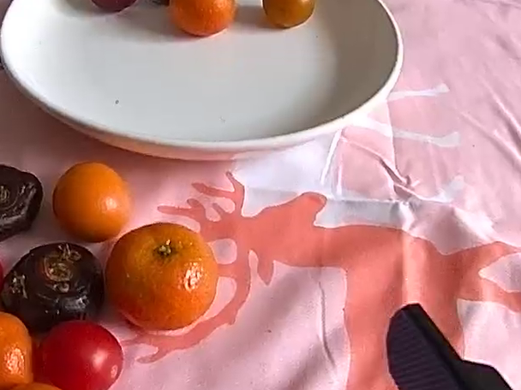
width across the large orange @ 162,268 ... 4.5 centimetres
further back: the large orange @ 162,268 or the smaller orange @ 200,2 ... The smaller orange
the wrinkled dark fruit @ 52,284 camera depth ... 20.8 centimetres
